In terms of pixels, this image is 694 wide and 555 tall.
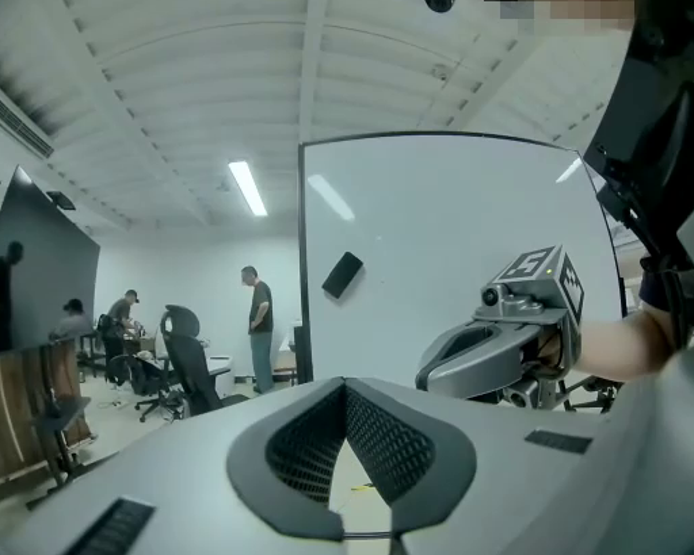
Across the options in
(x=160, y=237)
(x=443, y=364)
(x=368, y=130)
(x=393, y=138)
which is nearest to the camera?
(x=443, y=364)

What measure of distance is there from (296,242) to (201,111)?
2.374 meters

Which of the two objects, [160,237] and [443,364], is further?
[160,237]

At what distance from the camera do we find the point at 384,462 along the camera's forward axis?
6.8 cm

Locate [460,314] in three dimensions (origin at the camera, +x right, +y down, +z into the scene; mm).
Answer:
(288, 96, 478)

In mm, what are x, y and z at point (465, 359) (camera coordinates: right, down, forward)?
(83, 58, 126)

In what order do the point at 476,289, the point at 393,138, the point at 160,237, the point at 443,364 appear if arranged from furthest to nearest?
the point at 160,237
the point at 393,138
the point at 476,289
the point at 443,364

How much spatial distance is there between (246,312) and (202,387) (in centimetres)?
243.5

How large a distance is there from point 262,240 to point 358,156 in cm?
316.4

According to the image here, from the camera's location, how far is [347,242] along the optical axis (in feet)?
1.721

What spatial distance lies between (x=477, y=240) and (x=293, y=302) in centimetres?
308.0

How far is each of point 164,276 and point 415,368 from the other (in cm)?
409.8

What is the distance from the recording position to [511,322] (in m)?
0.154

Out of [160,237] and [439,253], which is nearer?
[439,253]

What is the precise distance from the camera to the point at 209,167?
2059mm

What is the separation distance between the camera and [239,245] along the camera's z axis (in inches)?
127.65

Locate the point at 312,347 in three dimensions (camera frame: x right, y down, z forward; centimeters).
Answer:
(-8.7, 17.6, 49.6)

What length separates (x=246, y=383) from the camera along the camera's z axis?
2909 mm

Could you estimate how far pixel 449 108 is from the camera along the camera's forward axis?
1514mm

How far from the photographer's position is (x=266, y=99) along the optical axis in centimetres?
134.1

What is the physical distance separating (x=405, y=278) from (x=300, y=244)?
0.291 m

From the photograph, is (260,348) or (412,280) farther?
(260,348)

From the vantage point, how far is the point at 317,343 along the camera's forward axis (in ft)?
1.630
